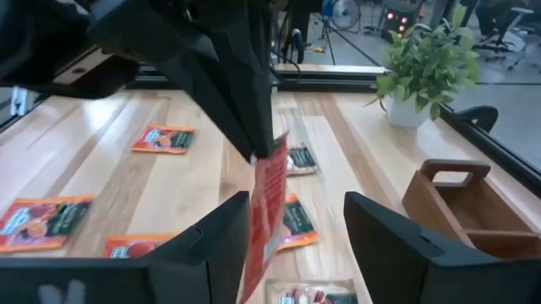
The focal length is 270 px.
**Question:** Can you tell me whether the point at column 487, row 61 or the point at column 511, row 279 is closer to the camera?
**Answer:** point at column 511, row 279

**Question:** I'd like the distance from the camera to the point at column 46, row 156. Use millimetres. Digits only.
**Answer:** 355

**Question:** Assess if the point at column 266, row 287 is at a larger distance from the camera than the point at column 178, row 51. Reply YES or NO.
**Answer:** YES

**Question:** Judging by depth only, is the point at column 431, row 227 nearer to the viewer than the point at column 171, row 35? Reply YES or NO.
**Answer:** NO

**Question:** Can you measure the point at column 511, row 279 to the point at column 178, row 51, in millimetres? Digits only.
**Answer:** 117

